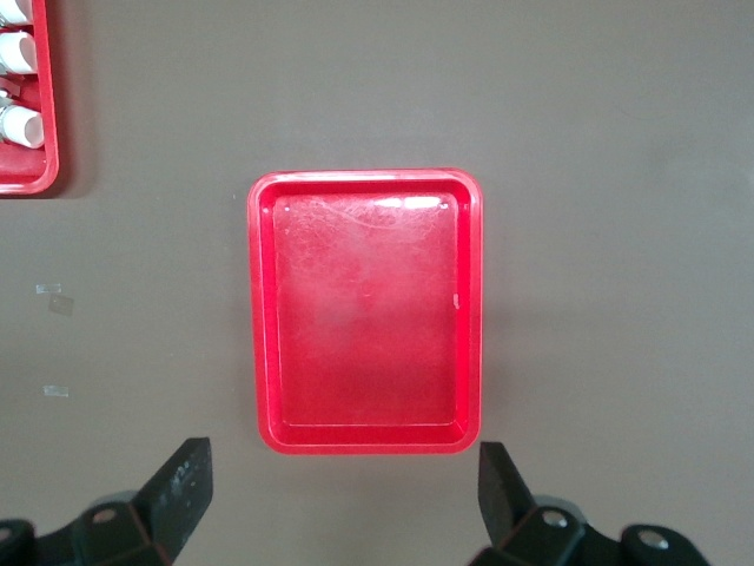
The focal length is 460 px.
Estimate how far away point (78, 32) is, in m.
0.525
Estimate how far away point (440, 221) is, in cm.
53.8
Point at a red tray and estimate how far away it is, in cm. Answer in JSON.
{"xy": [368, 256], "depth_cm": 54.6}
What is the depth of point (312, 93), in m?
0.527
